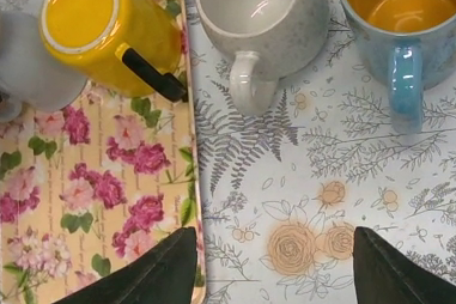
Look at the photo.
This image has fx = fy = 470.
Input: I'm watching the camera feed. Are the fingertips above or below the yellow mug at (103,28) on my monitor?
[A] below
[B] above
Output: A
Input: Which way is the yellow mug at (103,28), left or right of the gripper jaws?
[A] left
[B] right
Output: A
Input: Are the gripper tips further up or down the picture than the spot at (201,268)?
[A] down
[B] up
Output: B
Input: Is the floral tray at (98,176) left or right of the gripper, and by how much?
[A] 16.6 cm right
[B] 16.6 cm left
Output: B
